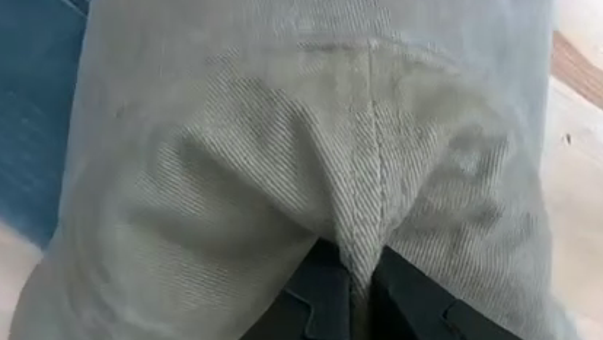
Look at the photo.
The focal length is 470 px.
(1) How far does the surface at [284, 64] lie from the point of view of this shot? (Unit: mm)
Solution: 98mm
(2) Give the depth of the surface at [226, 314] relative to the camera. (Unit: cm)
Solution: 10.4cm
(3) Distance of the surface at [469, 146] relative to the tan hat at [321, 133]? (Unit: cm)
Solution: 3.5cm
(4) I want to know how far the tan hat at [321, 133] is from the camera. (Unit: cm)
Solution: 9.3cm
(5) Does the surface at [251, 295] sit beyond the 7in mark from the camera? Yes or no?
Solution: No
